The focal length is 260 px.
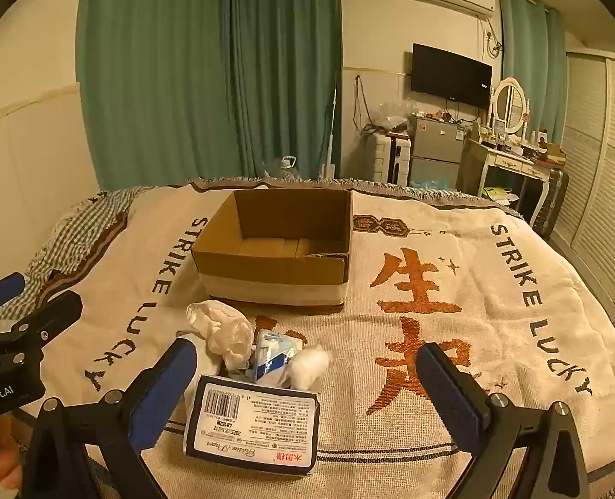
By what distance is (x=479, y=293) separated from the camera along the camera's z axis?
394mm

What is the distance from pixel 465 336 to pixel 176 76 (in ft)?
5.739

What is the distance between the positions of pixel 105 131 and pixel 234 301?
102.5 cm

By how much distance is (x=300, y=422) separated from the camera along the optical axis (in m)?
0.196

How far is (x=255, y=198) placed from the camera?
485mm

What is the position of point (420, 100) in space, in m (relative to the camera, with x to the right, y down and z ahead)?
(0.918, -1.242, 1.773)

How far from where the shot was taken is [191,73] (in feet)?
4.283

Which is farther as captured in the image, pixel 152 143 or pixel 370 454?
pixel 152 143

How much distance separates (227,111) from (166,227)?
1.804 metres

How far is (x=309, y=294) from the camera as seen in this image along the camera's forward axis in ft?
1.174

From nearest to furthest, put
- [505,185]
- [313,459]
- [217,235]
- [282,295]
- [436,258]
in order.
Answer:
[313,459], [282,295], [217,235], [436,258], [505,185]

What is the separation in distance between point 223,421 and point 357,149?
224.5 cm

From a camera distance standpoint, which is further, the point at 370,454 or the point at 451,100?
the point at 451,100

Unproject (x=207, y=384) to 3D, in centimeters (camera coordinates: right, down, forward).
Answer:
(-9.5, 12.6, 21.2)

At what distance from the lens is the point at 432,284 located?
1.400 ft

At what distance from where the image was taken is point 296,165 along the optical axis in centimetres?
232.1

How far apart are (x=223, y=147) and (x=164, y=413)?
86.03 inches

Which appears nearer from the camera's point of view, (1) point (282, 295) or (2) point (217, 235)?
(1) point (282, 295)

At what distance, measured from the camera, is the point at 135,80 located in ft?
2.849

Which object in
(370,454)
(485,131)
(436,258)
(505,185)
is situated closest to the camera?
(370,454)

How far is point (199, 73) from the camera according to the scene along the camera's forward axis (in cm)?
139.0

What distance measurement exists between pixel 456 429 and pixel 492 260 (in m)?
0.509

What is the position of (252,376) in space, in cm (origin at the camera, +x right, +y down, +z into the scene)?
(-5.9, 13.6, 25.5)
